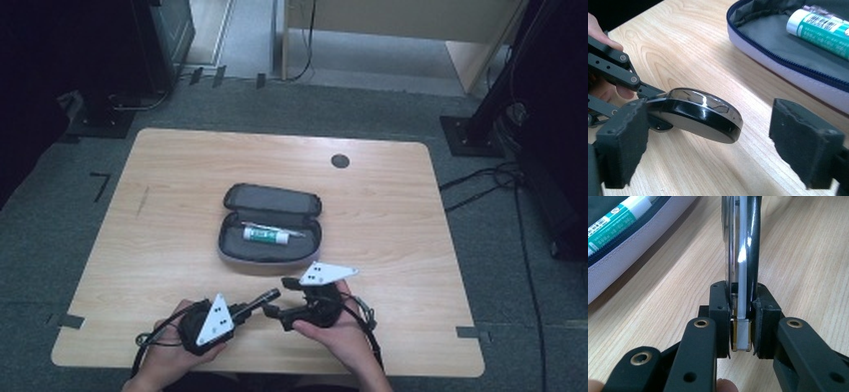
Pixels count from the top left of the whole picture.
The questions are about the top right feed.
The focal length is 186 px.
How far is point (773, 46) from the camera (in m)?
0.192
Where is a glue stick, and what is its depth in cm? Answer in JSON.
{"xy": [837, 32], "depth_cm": 16.0}
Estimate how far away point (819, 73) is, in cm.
12.0
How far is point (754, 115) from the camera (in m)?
0.167
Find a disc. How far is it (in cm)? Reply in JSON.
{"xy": [701, 113], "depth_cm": 9.2}
